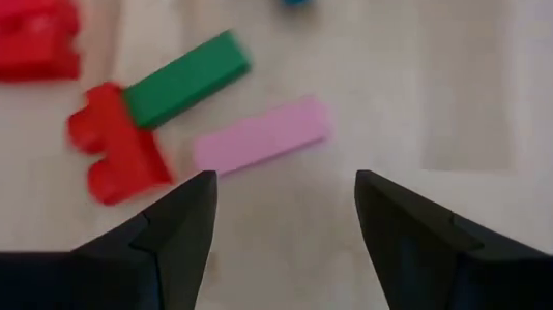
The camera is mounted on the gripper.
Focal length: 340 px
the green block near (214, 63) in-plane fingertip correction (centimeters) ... 3.3 to the left, 2.2 up
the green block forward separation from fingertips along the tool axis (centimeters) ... 9.4
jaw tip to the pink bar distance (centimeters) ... 8.1
